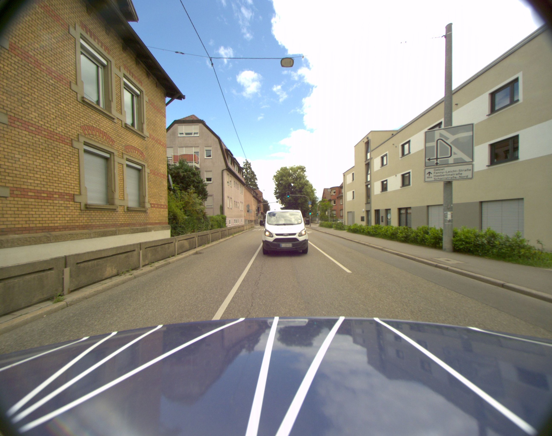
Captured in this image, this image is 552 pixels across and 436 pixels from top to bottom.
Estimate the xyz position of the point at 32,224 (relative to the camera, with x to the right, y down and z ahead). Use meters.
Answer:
(-6.05, 0.10, 4.79)

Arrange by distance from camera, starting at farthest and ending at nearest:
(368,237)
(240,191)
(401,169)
(240,191) → (401,169) → (368,237)

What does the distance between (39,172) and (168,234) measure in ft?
19.6

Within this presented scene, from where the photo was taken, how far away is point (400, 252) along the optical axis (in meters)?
9.10

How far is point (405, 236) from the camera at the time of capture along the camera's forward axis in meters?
10.9

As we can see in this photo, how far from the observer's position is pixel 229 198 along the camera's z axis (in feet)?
80.5

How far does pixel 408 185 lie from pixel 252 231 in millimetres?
17622

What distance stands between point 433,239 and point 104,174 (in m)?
13.4

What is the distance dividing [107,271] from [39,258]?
1.67 meters

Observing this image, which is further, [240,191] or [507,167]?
[240,191]

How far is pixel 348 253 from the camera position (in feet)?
31.4

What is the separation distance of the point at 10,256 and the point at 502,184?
19070 millimetres

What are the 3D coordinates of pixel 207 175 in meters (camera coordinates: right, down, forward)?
(-8.06, -5.19, 22.36)

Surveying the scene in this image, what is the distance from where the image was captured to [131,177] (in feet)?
27.5

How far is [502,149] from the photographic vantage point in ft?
40.2

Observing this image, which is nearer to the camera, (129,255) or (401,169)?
(129,255)

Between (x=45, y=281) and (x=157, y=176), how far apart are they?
727 cm

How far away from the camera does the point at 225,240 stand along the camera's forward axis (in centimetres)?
1485

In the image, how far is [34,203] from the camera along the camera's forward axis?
4.85 m

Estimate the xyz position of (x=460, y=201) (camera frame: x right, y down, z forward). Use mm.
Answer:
(11996, -1227, 12658)

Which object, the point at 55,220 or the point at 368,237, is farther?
the point at 368,237

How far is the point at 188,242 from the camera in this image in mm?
9372

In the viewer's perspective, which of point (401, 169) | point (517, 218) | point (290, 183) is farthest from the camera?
point (290, 183)
